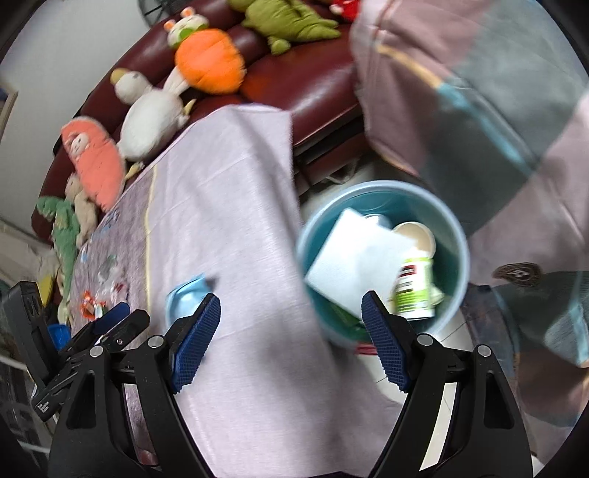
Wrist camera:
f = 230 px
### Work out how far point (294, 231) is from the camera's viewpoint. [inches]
Around 13.4 in.

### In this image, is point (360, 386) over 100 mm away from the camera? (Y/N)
Y

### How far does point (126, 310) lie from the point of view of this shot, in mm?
Around 210 mm.

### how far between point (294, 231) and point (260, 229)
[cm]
Somewhere around 7.9 cm.

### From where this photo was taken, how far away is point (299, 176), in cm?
Its depth is about 67.4 cm.

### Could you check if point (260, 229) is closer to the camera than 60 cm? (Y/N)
Y

